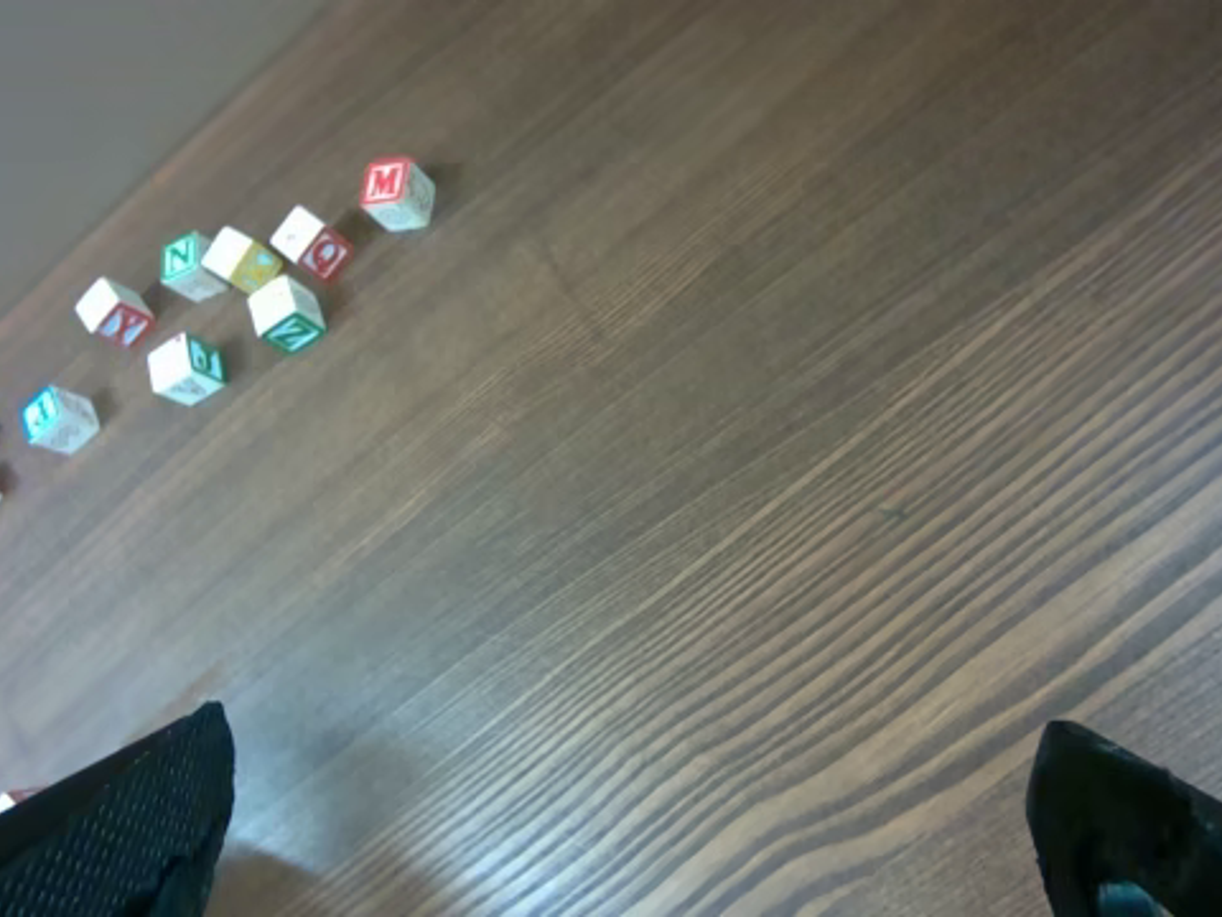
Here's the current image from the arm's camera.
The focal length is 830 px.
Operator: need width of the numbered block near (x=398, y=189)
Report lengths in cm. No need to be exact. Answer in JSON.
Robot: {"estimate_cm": 4}
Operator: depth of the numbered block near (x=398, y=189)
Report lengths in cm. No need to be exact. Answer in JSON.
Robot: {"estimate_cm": 48}
